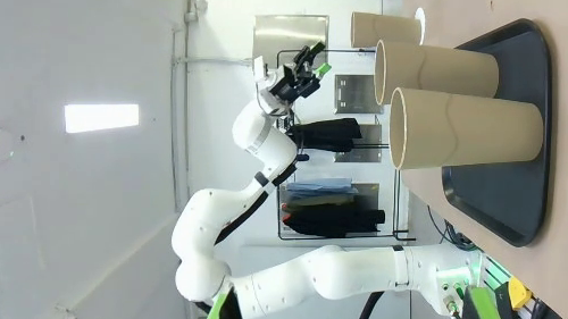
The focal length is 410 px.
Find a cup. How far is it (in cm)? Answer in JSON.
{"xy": [437, 128], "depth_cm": 38.8}
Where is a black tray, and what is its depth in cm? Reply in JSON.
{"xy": [503, 196], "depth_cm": 50.7}
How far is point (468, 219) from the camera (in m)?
0.63
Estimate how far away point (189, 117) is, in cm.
415.7
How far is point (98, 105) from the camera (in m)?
2.45
